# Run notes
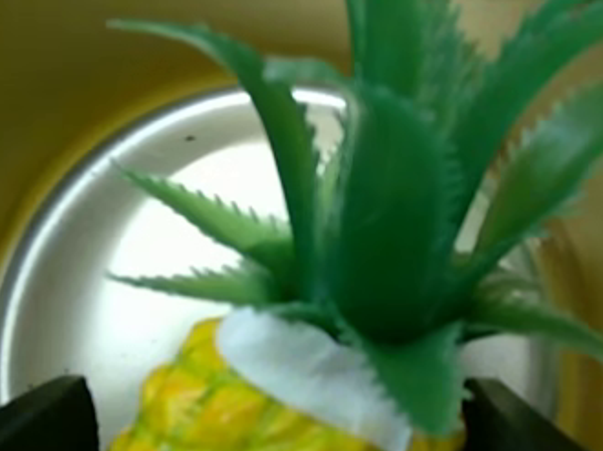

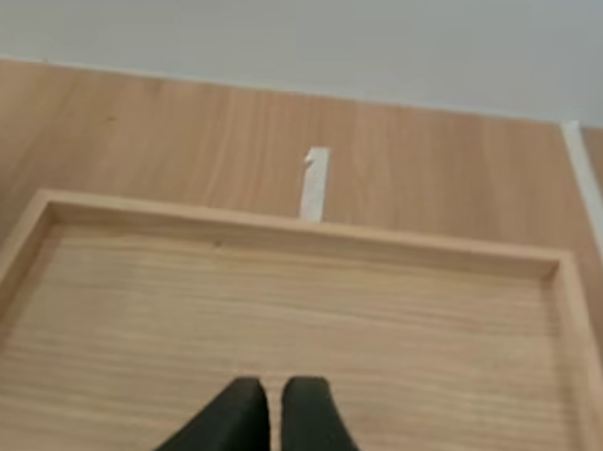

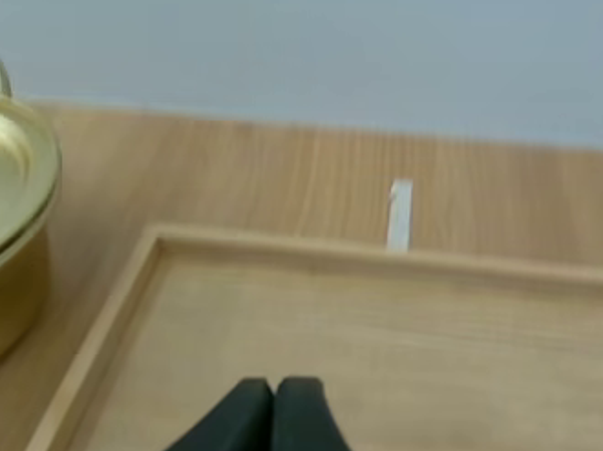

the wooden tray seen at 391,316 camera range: 34 centimetres
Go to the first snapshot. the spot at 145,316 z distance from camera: 16 centimetres
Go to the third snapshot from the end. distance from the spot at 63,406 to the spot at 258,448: 4 centimetres
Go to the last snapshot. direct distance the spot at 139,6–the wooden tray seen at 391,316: 27 centimetres
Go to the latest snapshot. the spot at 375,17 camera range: 44 centimetres
